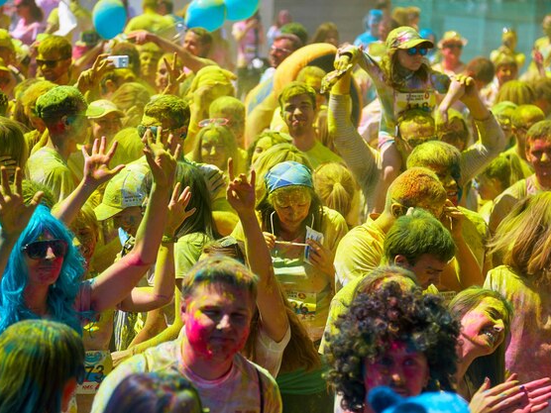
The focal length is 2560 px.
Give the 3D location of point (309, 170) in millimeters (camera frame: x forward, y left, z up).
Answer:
(13704, -183, 191)

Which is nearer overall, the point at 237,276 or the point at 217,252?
the point at 237,276

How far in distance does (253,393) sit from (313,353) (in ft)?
7.80

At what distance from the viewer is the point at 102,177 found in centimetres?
1040

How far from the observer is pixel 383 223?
12593 mm

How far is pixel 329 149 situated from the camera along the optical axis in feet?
65.5

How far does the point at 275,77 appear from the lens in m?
23.0

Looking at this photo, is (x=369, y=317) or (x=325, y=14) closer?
(x=369, y=317)

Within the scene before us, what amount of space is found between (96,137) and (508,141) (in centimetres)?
578

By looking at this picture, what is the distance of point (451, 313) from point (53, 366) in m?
2.23

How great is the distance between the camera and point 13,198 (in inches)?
345

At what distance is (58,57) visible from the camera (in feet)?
68.6

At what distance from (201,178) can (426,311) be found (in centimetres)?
399

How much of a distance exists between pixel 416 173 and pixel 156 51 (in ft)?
43.0

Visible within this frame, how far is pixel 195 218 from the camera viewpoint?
1218cm

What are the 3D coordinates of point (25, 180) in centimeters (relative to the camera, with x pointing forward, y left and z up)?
(1133, 111, 11)

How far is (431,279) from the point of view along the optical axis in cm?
1107

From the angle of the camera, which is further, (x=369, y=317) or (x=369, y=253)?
(x=369, y=253)

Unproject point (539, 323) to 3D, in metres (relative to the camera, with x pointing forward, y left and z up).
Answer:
(11.35, -1.17, -0.52)

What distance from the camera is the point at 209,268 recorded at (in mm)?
8411

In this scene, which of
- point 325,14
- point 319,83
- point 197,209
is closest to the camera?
point 197,209

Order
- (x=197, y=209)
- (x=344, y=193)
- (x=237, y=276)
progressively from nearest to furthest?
(x=237, y=276) → (x=197, y=209) → (x=344, y=193)

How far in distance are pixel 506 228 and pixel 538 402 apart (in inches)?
114
